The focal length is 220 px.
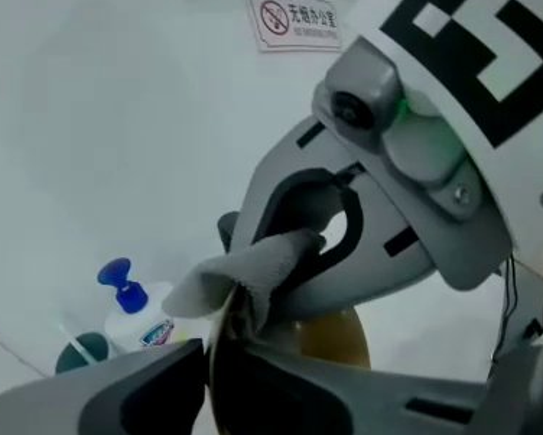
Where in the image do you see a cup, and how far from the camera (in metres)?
(81, 351), 0.167 metres

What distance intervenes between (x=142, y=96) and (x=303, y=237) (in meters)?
0.264

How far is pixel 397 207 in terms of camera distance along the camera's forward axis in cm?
8.3

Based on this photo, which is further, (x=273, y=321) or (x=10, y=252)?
(x=10, y=252)

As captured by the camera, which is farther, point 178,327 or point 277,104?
point 277,104

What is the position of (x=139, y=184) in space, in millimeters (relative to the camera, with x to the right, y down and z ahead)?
(-172, -48, 253)

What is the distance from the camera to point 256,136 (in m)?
0.363

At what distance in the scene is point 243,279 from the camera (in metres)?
0.082

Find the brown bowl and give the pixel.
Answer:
[334,337]

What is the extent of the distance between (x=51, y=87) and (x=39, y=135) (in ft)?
0.191

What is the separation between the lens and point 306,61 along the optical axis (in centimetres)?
39.5

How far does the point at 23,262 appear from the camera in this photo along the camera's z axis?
159mm

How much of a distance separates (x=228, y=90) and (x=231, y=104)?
22 mm

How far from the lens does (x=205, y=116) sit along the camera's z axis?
11.52 inches

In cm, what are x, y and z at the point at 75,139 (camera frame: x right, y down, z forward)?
(-22.0, -10.0, 18.3)

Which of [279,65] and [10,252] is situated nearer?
[10,252]

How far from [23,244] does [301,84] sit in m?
0.522

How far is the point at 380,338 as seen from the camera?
0.357 metres

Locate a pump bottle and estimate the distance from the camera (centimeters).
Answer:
[133,321], 17.7 centimeters

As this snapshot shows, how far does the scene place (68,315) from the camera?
8.41 inches
